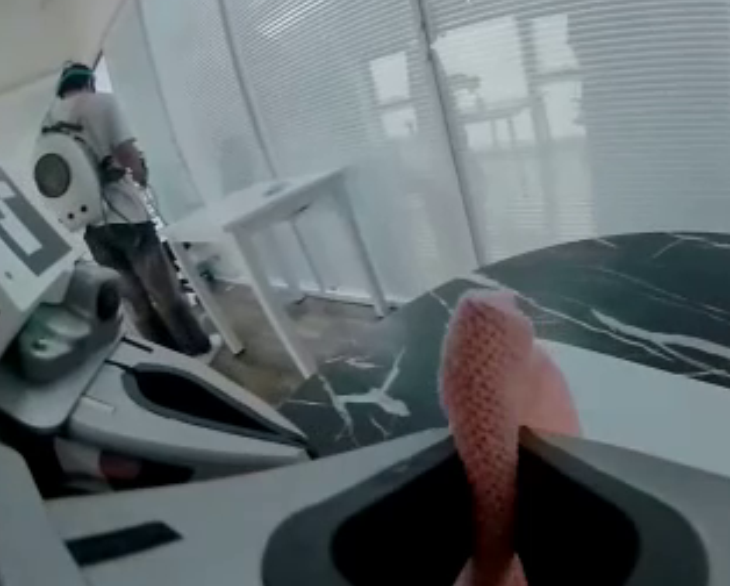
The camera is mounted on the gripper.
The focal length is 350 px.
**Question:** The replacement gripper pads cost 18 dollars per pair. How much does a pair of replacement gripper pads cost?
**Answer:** A pair costs 18 dollars.

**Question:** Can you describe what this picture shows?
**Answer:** A gripper holds a piece of pink cloth near a dark marbled tabletop, while a person wearing a white backpack-like device stands by a white table in a room with blinds.

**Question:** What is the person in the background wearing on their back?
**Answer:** A white backpack-like device

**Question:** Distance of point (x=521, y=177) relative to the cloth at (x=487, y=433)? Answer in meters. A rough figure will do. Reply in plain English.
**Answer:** A straight line from the cloth at (x=487, y=433) to point (x=521, y=177) would be 1.17 m long.

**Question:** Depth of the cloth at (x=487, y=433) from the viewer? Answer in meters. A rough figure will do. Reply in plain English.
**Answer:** The cloth at (x=487, y=433) sits 0.08 m from the camera.

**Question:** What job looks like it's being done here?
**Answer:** A gripper seems to be picking up or moving a piece of cloth.

